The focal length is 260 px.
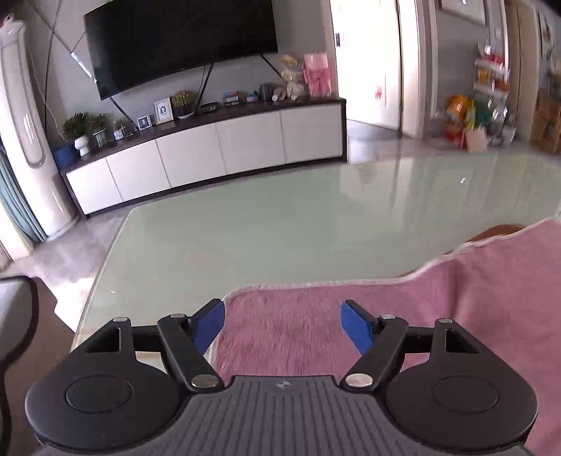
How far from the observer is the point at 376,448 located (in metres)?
0.041

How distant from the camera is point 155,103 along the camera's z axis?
1451mm

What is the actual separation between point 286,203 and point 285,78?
4.848ft

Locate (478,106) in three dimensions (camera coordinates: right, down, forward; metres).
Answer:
(1.646, -1.124, 1.513)

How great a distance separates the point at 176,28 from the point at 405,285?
179.1 cm

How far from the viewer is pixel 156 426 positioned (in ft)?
0.141

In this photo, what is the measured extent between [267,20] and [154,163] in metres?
1.170

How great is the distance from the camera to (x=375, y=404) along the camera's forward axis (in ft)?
0.168

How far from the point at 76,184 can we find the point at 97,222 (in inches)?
13.09

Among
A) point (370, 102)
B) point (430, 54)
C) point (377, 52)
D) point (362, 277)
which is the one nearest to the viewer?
point (362, 277)

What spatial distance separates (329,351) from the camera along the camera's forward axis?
219 millimetres

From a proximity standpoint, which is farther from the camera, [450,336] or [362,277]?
[362,277]

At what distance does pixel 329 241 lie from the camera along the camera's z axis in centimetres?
34.3

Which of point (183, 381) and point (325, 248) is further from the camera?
point (325, 248)

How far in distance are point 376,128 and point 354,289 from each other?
7.581ft

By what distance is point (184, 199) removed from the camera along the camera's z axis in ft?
1.557

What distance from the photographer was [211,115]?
139.1 centimetres

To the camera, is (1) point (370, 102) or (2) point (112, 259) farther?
(1) point (370, 102)

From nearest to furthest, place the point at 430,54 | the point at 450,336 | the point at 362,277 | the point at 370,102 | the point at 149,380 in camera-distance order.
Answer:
1. the point at 149,380
2. the point at 450,336
3. the point at 362,277
4. the point at 430,54
5. the point at 370,102

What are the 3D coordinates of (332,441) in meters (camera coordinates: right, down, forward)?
(0.011, 0.043, 0.043)

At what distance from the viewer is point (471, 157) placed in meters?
0.517

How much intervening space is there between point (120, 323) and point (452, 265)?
325mm

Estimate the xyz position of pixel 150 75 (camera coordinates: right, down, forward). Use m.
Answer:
(-0.848, -1.056, 1.283)
